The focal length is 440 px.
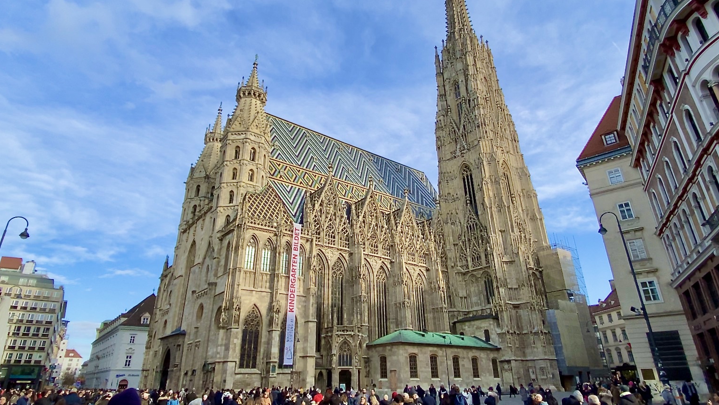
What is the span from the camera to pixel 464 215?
5165 centimetres

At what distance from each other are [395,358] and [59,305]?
63220 mm

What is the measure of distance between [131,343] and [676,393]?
7029 cm

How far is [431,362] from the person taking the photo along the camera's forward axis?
36267mm

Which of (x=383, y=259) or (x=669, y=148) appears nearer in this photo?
(x=669, y=148)

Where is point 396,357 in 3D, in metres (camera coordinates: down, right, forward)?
(12.27, 2.91, 35.03)

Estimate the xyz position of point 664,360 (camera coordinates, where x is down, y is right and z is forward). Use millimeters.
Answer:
(8726, 16947, 24485)

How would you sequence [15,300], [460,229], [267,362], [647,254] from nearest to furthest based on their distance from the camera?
1. [647,254]
2. [267,362]
3. [460,229]
4. [15,300]

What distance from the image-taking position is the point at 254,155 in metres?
44.2

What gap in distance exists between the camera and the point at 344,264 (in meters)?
43.1

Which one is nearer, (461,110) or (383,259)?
(383,259)

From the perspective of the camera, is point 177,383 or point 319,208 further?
point 319,208

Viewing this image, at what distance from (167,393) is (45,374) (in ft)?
200

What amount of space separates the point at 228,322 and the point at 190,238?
15196 millimetres

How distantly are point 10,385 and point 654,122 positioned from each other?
76485 mm

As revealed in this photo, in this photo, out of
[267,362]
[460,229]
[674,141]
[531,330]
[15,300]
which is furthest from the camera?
[15,300]

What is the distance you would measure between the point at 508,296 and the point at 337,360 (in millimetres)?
18545

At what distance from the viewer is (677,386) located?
2180cm

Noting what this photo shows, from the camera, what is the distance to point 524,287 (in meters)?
44.1

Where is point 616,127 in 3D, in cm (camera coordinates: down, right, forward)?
(-539, 1856, 3118)

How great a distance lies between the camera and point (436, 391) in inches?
1286

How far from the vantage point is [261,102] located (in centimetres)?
4866

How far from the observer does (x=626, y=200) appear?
2801 cm
